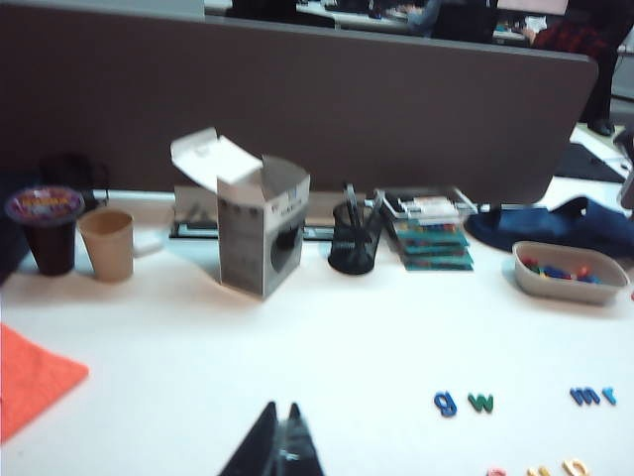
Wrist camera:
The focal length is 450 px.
Along the camera's viewing axis, the orange cloth at (30, 377) is 517 mm out.
The surface at (260, 397) lies at roughly 536 mm from the camera.
Of the surface at (77, 103) and the surface at (499, 446), the one with the larger depth is the surface at (77, 103).
The surface at (124, 217) and the orange cloth at (30, 377) are 248 mm apart.
Between the surface at (124, 217) and the surface at (457, 232), the greater distance from the camera belongs to the surface at (457, 232).
As the crow flies, the surface at (499, 446) to the surface at (77, 103) is 813 mm.
Measured from the camera, the surface at (554, 106) is 862 mm away.
Looking through the camera, the surface at (165, 253) is about 753 mm away.
